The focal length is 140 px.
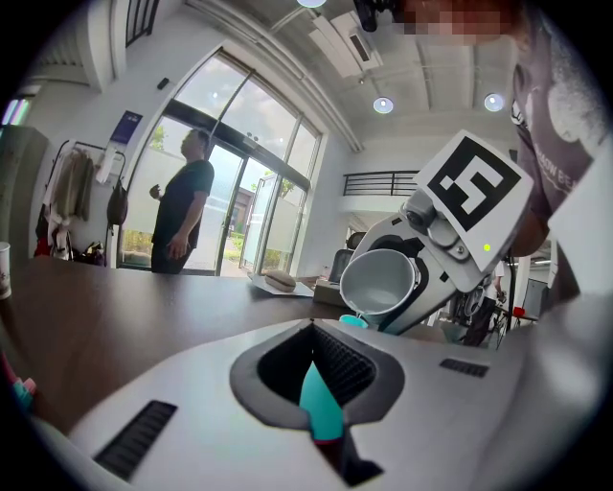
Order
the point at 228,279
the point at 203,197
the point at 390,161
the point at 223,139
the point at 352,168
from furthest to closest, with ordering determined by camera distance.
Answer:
1. the point at 352,168
2. the point at 390,161
3. the point at 223,139
4. the point at 203,197
5. the point at 228,279

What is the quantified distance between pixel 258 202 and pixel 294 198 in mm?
917

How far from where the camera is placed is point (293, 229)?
3.690 metres

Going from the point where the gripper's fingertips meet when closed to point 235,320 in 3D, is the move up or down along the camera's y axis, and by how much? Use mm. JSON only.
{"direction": "down", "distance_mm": 118}

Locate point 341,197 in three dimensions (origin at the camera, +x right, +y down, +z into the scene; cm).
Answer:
(102.4, -153.9, 436.2)

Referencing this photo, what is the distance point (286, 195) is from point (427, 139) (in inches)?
173.39

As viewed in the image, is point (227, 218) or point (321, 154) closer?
point (227, 218)

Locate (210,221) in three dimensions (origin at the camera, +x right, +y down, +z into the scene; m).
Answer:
(-1.701, -0.428, 2.190)

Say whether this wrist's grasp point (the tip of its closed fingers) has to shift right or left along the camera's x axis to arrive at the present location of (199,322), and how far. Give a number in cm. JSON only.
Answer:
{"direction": "left", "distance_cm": 23.4}

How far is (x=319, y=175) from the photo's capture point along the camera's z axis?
3621 millimetres

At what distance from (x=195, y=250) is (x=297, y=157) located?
3.134 m

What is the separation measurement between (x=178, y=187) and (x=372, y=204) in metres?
4.096

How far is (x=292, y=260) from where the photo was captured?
12.296ft

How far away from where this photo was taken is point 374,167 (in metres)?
3.860

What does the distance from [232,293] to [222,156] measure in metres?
2.723

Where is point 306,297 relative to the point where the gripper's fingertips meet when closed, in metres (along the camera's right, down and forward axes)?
(-0.020, 0.156, 0.451)

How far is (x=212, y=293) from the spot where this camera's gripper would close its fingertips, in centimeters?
41.6

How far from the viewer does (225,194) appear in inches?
90.50

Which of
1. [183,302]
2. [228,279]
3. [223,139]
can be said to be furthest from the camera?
[223,139]

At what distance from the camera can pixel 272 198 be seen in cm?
301.6

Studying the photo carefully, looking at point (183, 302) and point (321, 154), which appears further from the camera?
point (321, 154)

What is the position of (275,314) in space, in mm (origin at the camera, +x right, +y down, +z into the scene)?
(-93, 189, 372)

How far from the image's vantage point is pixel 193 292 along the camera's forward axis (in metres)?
0.350

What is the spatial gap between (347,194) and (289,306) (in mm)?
4549

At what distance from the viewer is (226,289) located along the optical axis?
447mm

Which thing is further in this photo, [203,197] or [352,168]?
[352,168]

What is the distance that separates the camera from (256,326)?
0.290m
